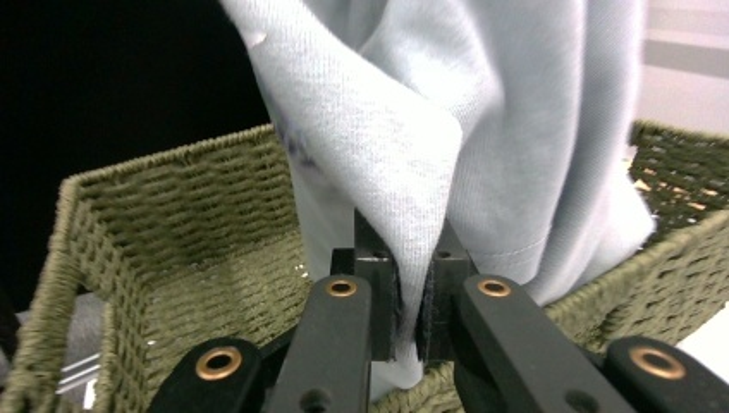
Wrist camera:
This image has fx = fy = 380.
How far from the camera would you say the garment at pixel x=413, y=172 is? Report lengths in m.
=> About 0.082m.
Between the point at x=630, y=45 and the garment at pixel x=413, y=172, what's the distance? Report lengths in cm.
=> About 6.2cm.
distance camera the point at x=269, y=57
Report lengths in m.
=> About 0.079m.
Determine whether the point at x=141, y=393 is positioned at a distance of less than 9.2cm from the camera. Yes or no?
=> No.
